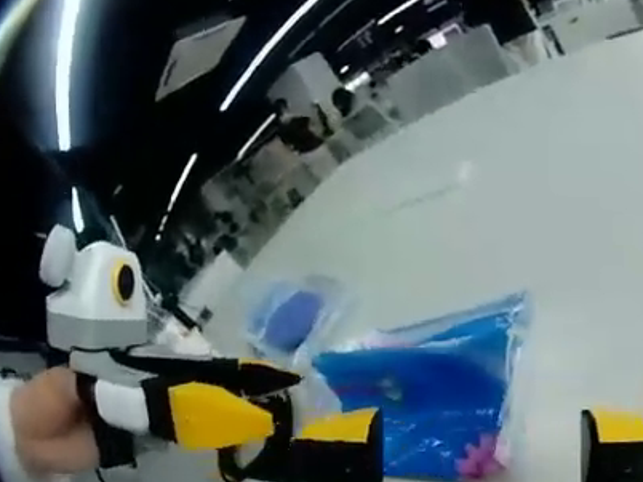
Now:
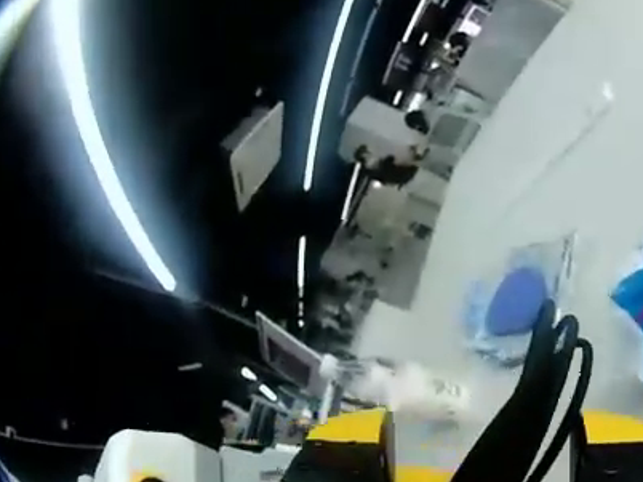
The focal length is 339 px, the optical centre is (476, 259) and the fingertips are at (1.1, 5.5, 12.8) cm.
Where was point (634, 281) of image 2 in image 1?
[334, 358]
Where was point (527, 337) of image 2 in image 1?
[283, 354]
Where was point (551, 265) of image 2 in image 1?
[328, 302]
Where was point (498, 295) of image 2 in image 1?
[283, 306]
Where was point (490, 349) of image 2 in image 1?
[260, 351]
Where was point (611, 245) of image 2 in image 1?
[369, 314]
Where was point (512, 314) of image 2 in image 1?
[282, 329]
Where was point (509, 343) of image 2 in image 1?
[273, 354]
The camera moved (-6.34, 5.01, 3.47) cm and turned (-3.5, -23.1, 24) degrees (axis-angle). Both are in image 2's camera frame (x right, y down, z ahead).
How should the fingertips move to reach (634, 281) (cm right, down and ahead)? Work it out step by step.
Match in image 1: (334, 358)
Lens distortion: too large to triangulate
Depth ≈ 16.7 cm
Right of the camera ≈ 8.4 cm
Down from the camera ≈ 1.2 cm
Offset = (right, down, depth) − fingertips = (8.4, 1.2, 16.7) − (1.1, 5.5, 12.8) = (7.3, -4.3, 3.9) cm
Is that point where the fingertips would close? no
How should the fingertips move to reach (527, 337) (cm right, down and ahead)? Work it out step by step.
Match in image 1: (283, 354)
Lens distortion: too large to triangulate
Depth ≈ 31.5 cm
Right of the camera ≈ 4.8 cm
Down from the camera ≈ 7.4 cm
Offset = (right, down, depth) − fingertips = (4.8, 7.4, 31.5) − (1.1, 5.5, 12.8) = (3.7, 1.9, 18.7) cm
Is that point where the fingertips would close? no
